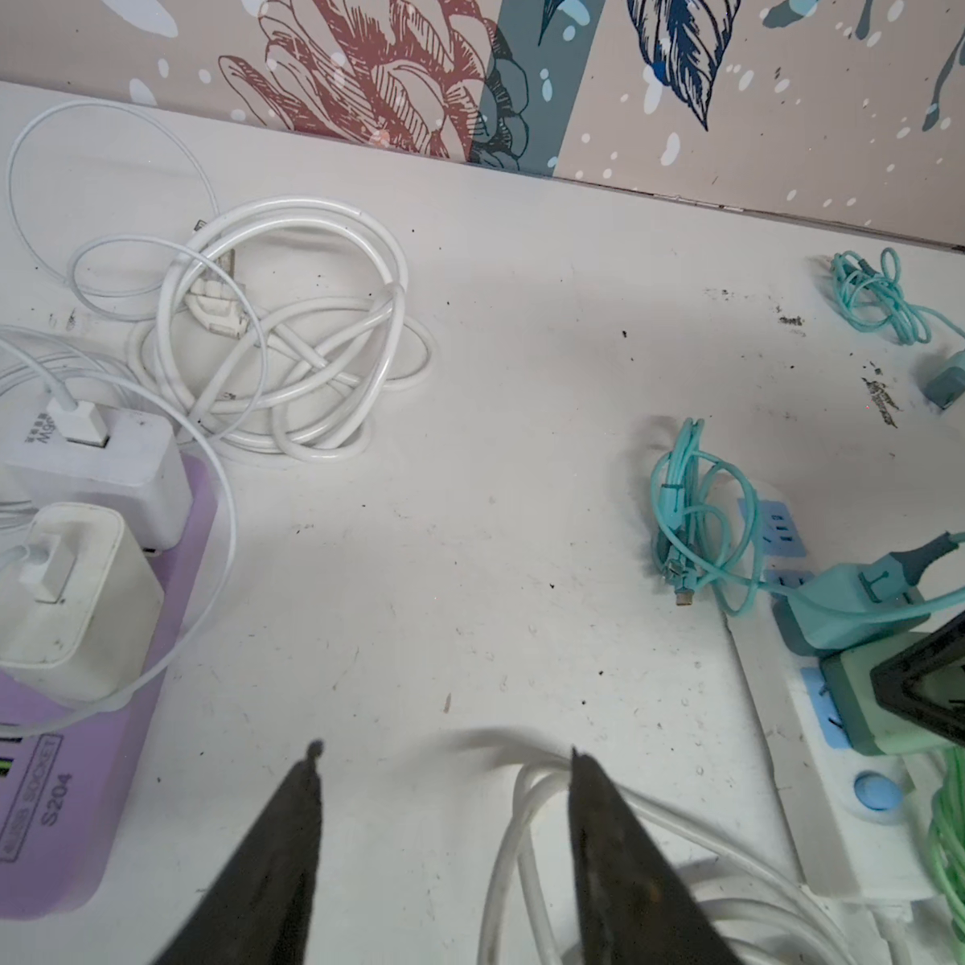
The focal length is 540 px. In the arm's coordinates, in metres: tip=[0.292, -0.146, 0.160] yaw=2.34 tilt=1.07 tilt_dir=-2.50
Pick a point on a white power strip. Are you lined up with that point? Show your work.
White power strip: at (860, 846)
Going straight down, the gripper lands at: (349, 827)
Gap right in the image ~ 0.214 m
Gap up in the image ~ -0.009 m
Image right, in the arm's axes = (cos(yaw), sin(yaw)) = (cos(2.34), sin(2.34)) = (-0.696, 0.718)
Image up, in the arm's axes = (-sin(yaw), cos(yaw)) = (-0.718, -0.696)
Move = gap right * image right + gap up * image up = 0.214 * (-0.696, 0.718) + (-0.009) * (-0.718, -0.696) = (-0.142, 0.160) m
Goal = tip + move = (0.292, -0.146) + (-0.142, 0.160) = (0.150, 0.014) m
Distance to move = sqrt((-0.142)**2 + 0.160**2) = 0.214 m
Lined up (within 0.02 m)? 0.214 >= 0.02, so no
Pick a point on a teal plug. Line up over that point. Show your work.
Teal plug: at (823, 628)
Going straight down, the gripper lands at: (349, 827)
Gap right in the image ~ 0.205 m
Gap up in the image ~ 0.070 m
Image right, in the arm's axes = (cos(yaw), sin(yaw)) = (cos(2.34), sin(2.34)) = (-0.696, 0.718)
Image up, in the arm's axes = (-sin(yaw), cos(yaw)) = (-0.718, -0.696)
Move = gap right * image right + gap up * image up = 0.205 * (-0.696, 0.718) + 0.070 * (-0.718, -0.696) = (-0.193, 0.098) m
Goal = tip + move = (0.292, -0.146) + (-0.193, 0.098) = (0.099, -0.048) m
Distance to move = sqrt((-0.193)**2 + 0.098**2) = 0.216 m
Lined up before the move (within 0.02 m)? 0.216 >= 0.02, so no
